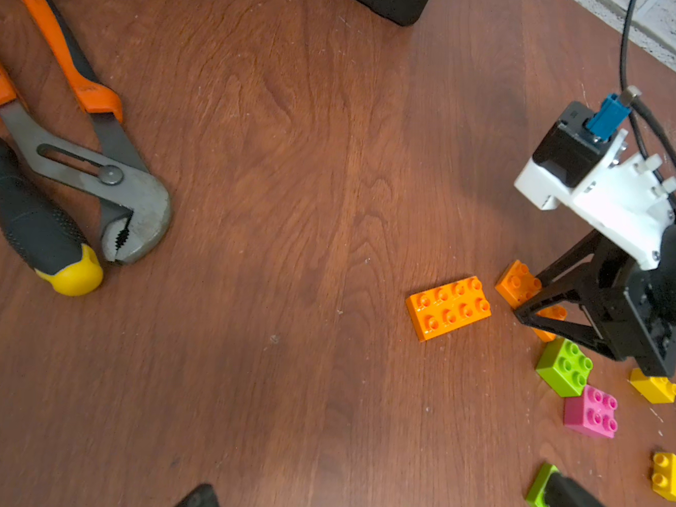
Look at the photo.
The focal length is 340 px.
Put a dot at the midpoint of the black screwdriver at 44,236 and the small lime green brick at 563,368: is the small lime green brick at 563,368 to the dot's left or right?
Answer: right
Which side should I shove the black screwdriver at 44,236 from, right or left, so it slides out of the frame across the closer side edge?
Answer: right
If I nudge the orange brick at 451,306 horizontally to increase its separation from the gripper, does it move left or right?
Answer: right
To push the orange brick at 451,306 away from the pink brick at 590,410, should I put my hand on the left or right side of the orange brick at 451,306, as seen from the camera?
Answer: right
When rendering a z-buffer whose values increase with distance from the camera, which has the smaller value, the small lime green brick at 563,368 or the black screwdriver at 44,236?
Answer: the black screwdriver
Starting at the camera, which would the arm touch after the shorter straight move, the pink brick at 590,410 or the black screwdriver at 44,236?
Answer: the black screwdriver
